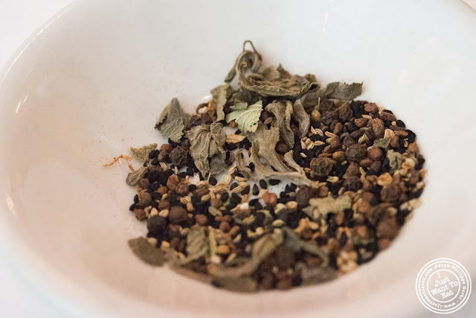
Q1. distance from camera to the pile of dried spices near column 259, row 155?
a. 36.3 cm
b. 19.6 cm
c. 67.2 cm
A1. b.

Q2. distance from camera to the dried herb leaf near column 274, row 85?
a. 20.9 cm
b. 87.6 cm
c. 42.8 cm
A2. a.

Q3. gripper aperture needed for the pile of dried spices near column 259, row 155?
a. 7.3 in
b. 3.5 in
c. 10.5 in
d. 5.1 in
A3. b.

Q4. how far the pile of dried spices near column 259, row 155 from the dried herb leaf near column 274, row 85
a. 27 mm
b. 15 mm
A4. a.

